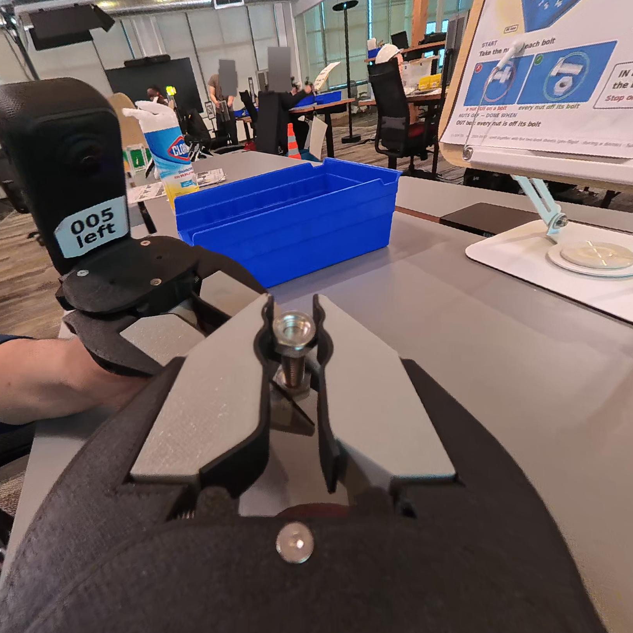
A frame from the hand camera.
Depth-wise, which is further back, pixel (x=516, y=516) or pixel (x=571, y=28)?
pixel (x=571, y=28)

Depth-wise, which is further back, pixel (x=327, y=410) or pixel (x=0, y=619)?
pixel (x=327, y=410)

Depth-wise, which is further back, pixel (x=265, y=324) or pixel (x=454, y=336)?
pixel (x=454, y=336)

Guess how far pixel (x=605, y=525) is from the lens. [centimeters]
About 17.4 cm.

How much distance lies between pixel (x=265, y=324) and pixel (x=0, y=619), point to point? [centimeters]
Looks like 8.5 cm.

What is the true 3D distance from pixel (x=454, y=336) to pixel (x=571, y=28)? [centimeters]
Around 26.3 cm.

Now find how far pixel (x=327, y=410) is from pixel (x=605, y=525). [centimeters]
Approximately 19.9 cm.

